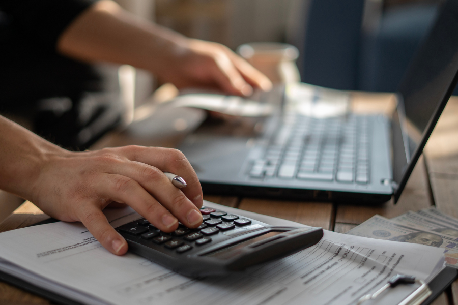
The keyboard key near (315, 176) or the calculator near (217, 243): which one is farther away from the camera?
Answer:
the keyboard key
Work out how far the laptop keyboard near (318, 150) is from the camera's viewpoint.
Answer:
576 mm
